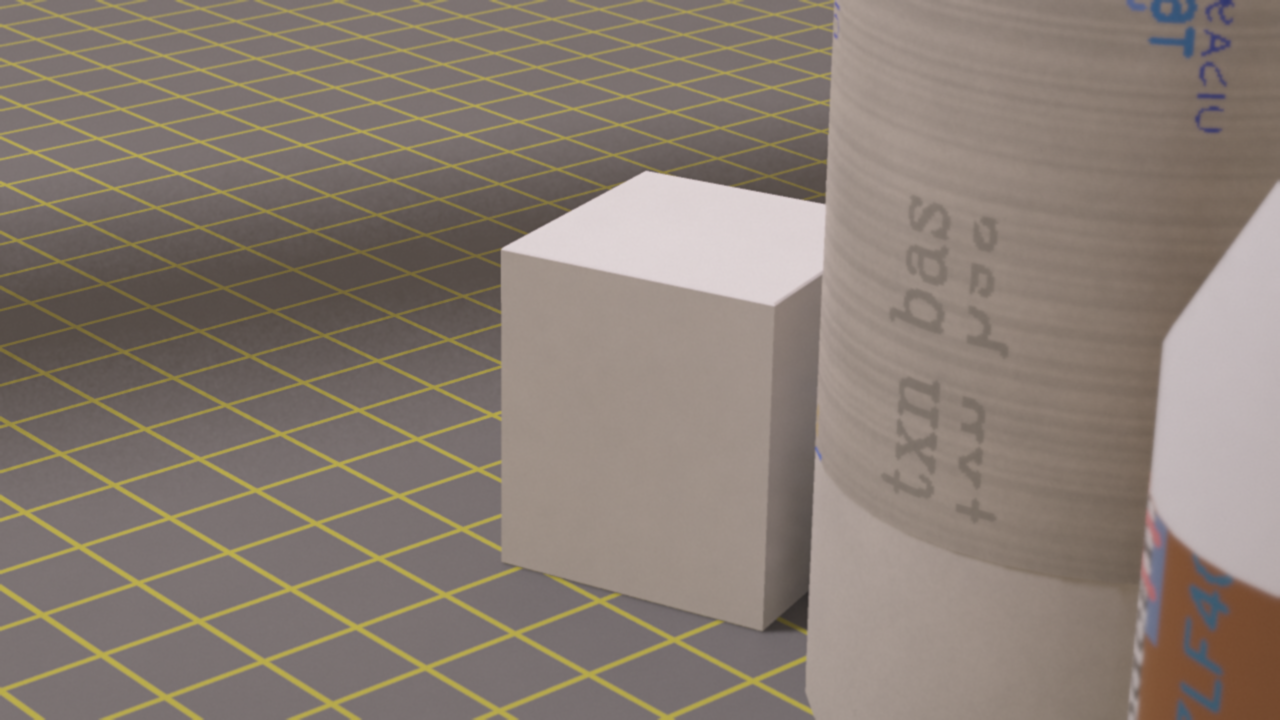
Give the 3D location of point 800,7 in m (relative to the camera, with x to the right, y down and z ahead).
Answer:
(0.046, -0.102, 0.804)

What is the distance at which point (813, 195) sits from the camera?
0.644m

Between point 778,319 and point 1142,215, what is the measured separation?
0.085 meters

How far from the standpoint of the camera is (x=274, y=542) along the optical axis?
46.7 centimetres

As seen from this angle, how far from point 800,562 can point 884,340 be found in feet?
0.262

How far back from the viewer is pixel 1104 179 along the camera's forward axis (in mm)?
349

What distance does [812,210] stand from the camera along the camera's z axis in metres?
0.461

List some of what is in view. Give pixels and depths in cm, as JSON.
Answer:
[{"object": "block", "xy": [665, 396], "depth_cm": 43.4}]

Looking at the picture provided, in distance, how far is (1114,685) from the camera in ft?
1.225

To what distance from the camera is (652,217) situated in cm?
45.6

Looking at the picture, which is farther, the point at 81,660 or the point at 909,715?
the point at 81,660

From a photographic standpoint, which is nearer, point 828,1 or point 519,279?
point 519,279

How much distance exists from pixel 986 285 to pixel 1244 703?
0.342ft

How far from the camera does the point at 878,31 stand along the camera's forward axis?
1.198ft

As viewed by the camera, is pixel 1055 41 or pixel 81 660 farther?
pixel 81 660

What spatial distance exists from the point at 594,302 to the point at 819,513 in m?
0.054

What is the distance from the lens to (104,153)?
0.665 meters

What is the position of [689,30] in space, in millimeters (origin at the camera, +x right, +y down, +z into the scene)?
(14, -92, 779)
